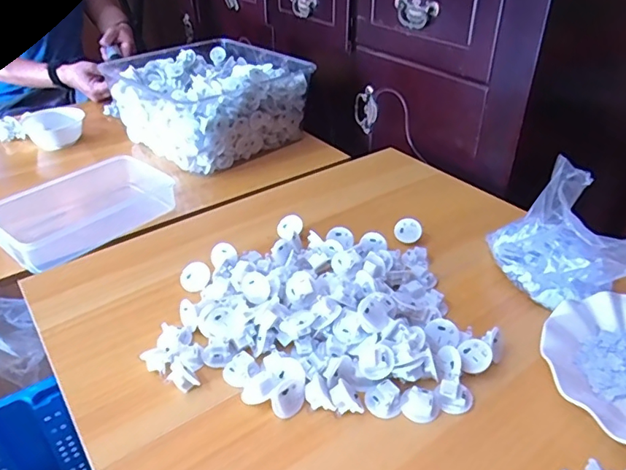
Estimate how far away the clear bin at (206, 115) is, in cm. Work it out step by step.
Endpoints: (104, 112), (315, 69)
Actual size ≈ 42.0 cm
Size in pixels = √((315 − 104)² + (112 − 69)²) = 215 px
Focal length ≈ 510 px
Depth = focal length × actual size / size in pixels = 510 × 42.0 / 215 = 99.6 cm
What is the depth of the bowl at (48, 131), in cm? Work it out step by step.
Endpoints: (22, 128), (84, 113)
Actual size ≈ 12.7 cm
Size in pixels = √((84 − 22)² + (128 − 113)²) = 64 px
Depth = focal length × actual size / size in pixels = 510 × 12.7 / 64 = 101.2 cm
